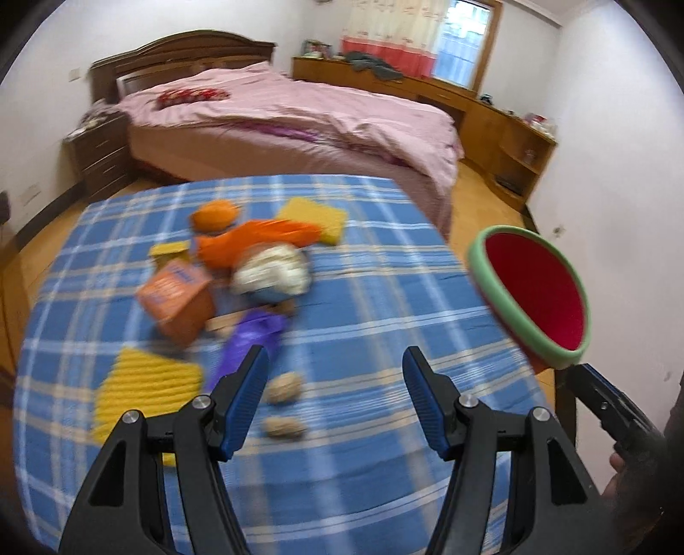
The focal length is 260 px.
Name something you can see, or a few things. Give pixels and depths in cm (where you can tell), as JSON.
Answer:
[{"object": "blue plaid table", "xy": [385, 299], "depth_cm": 25.3}, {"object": "orange bag", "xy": [254, 239], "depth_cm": 20.1}, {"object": "orange box", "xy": [178, 299], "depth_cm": 16.3}, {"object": "purple wrapper", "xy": [248, 342]}, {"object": "pink bed", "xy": [299, 120], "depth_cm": 82.1}, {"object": "crumpled white wrapper", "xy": [274, 269], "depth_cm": 18.9}]

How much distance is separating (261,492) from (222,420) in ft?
0.36

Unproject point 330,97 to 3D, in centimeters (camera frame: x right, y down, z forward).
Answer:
(-5.4, -113.8, 132.5)

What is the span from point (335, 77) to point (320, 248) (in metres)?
3.33

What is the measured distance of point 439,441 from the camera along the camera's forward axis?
6.6cm

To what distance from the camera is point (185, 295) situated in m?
0.17

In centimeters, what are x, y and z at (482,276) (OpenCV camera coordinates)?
(16.9, -0.7, 27.6)

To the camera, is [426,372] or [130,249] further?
[130,249]

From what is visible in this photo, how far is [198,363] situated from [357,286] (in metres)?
0.16

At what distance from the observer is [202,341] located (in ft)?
0.62

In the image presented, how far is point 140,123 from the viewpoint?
38.52 inches

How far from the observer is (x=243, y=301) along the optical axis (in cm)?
22.4

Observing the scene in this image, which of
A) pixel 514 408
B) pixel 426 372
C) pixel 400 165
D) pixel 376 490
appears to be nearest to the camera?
pixel 426 372

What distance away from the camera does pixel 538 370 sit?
0.805 feet

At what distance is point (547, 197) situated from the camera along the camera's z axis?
150.2cm

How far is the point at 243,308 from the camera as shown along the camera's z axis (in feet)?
0.72

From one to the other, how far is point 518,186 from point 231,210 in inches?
109.15

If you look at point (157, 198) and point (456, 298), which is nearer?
point (456, 298)
